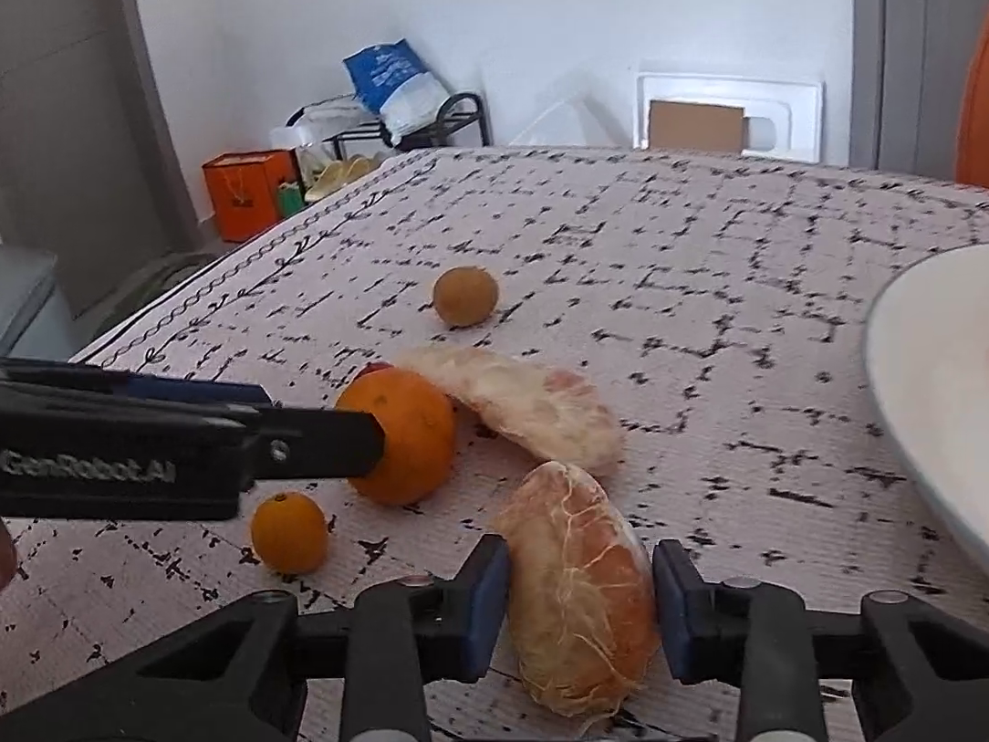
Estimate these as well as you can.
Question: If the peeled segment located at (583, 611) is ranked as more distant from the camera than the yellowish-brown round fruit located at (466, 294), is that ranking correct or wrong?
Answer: wrong

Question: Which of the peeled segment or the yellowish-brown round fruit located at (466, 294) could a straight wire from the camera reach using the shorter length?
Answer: the peeled segment

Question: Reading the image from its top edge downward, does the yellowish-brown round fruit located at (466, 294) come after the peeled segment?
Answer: no

